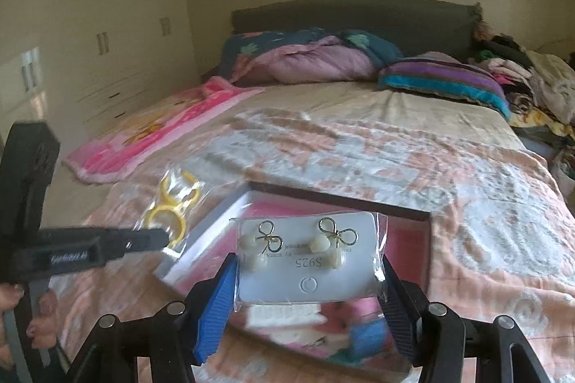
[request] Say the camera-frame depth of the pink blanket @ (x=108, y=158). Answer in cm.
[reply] I'd estimate 66.6 cm.
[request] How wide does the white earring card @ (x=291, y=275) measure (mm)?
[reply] Best guess: 39 mm.
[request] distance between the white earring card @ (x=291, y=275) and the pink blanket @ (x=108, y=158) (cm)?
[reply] Approximately 89.6 cm.
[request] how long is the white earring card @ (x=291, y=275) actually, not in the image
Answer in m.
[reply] Estimated 0.062 m.
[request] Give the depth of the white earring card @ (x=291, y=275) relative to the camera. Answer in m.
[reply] Roughly 0.102 m.
